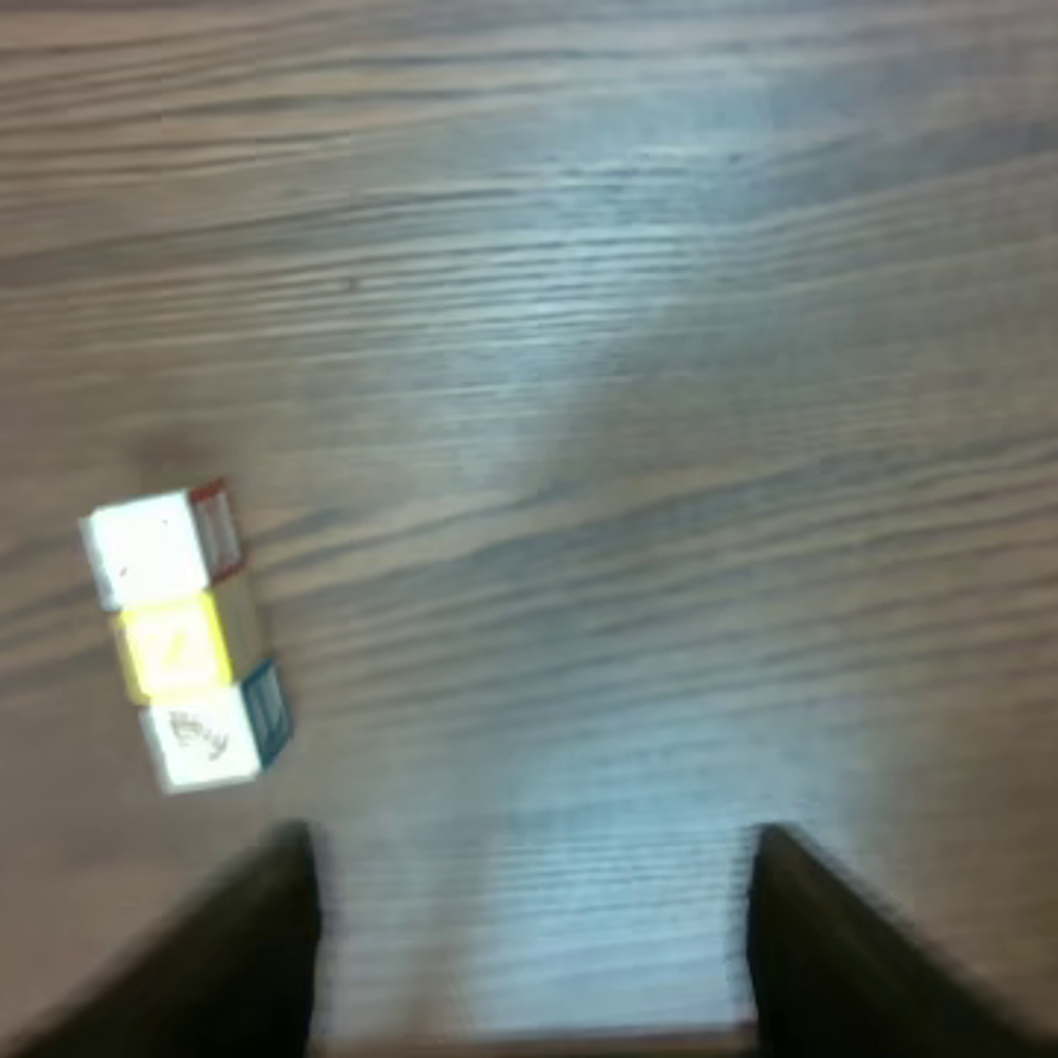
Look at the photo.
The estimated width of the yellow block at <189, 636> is 2.8 centimetres.
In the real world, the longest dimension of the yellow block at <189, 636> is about 4.0 centimetres.
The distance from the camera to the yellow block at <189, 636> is 28.5 centimetres.
